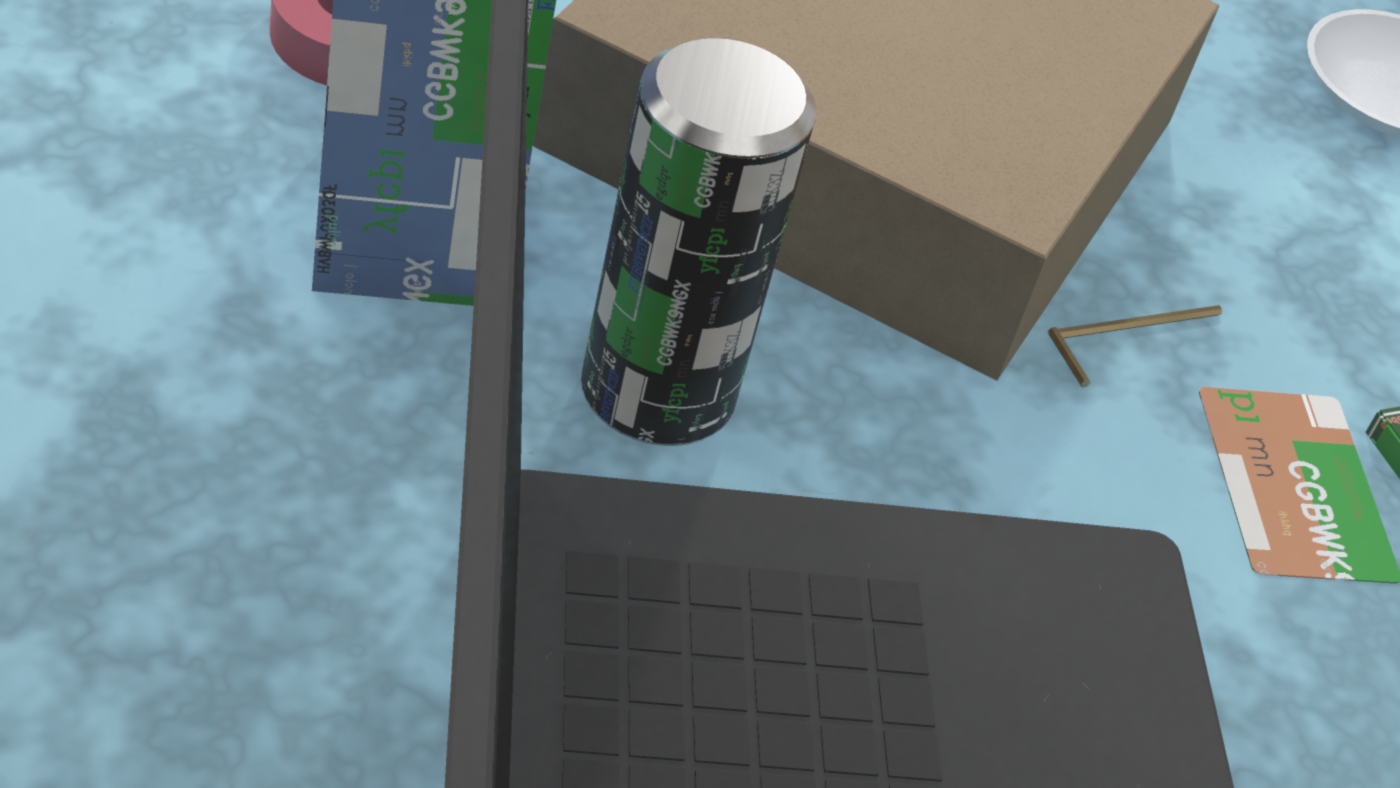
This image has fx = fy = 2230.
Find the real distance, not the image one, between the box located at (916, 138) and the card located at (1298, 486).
18.0 cm
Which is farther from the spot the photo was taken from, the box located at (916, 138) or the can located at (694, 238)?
the box
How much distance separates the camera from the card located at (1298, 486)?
77.6 cm
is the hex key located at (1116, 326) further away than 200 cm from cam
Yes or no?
no
